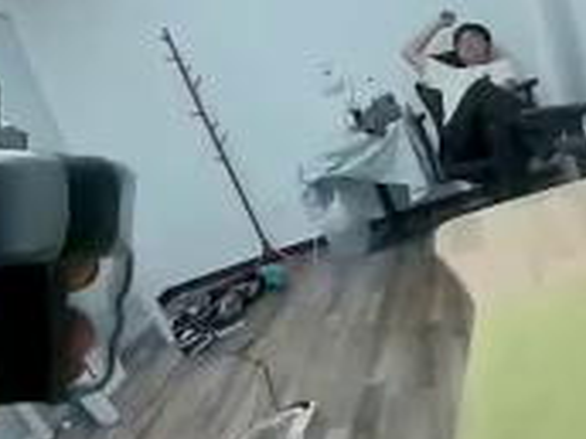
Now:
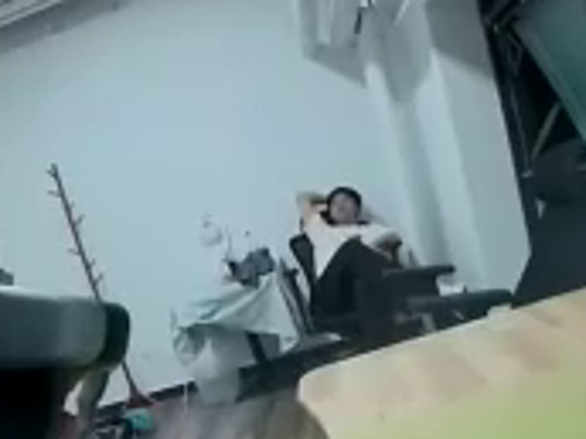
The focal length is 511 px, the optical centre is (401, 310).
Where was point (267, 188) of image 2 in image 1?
[388, 29]
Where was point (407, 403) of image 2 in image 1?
[566, 260]
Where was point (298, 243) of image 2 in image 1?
[422, 88]
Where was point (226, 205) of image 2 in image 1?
[346, 51]
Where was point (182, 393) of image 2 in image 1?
[313, 247]
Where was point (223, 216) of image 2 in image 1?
[343, 63]
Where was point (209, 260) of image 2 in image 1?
[332, 110]
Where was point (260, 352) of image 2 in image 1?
[390, 203]
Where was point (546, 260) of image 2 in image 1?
out of view
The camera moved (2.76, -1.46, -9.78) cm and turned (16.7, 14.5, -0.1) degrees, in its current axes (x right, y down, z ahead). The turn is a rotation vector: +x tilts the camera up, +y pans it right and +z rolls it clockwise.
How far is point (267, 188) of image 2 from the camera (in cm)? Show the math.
In image 1: (388, 29)
Lens distortion: too large to triangulate
Estimated depth ≈ 295.1 cm
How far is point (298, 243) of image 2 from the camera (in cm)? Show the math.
In image 1: (422, 88)
Lens distortion: too large to triangulate
Estimated depth ≈ 286.4 cm
